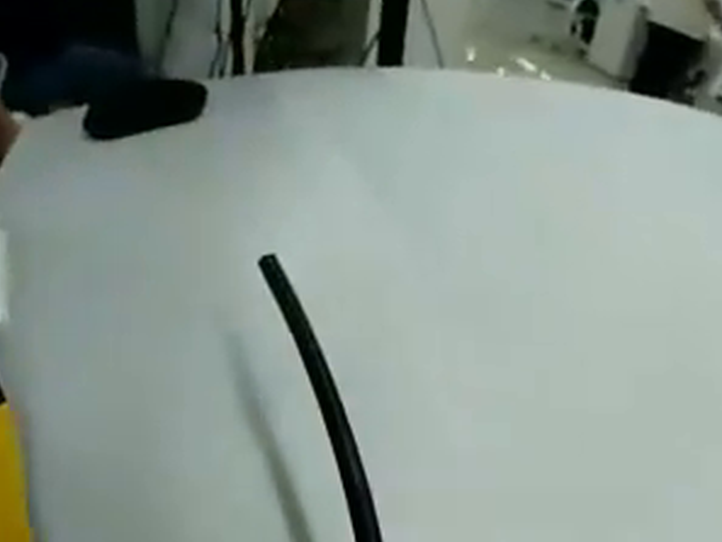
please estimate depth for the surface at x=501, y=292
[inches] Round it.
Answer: Estimated at 10 in.
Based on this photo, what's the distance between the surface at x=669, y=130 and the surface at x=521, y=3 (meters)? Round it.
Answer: Just about 4.60 m.
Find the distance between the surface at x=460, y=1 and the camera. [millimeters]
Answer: The surface at x=460, y=1 sits about 1764 mm away.
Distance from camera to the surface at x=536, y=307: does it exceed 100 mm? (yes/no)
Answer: yes
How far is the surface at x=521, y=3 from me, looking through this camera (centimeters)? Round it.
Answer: It's roughly 426 cm from the lens.
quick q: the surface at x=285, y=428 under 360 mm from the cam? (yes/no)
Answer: yes
